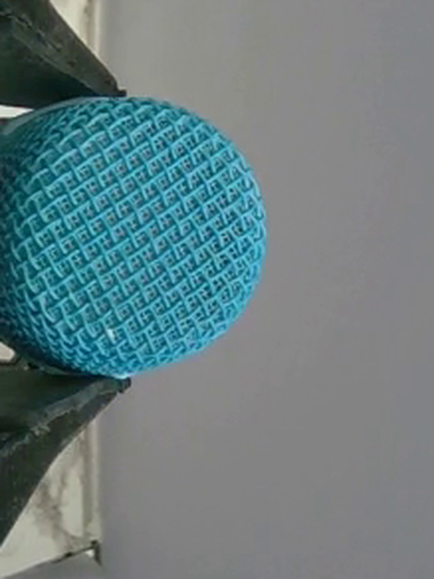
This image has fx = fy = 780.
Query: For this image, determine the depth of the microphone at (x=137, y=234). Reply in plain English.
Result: Roughly 13.0 cm from the viewpoint.
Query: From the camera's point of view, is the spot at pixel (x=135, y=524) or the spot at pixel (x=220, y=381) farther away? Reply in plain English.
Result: The spot at pixel (x=135, y=524) lies farther out.
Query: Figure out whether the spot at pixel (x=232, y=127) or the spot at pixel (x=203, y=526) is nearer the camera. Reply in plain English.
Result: The spot at pixel (x=232, y=127) is the nearer one.
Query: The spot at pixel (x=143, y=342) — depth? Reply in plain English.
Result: Depth: 13.2 cm.
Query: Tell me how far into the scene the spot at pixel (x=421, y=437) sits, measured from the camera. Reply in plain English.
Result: 44.3 cm.
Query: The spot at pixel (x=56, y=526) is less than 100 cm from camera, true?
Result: yes
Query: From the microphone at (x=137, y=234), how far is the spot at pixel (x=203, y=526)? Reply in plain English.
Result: Around 54.2 cm, point to point.
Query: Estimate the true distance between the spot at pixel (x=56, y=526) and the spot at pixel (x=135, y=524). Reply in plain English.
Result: approx 7.5 cm
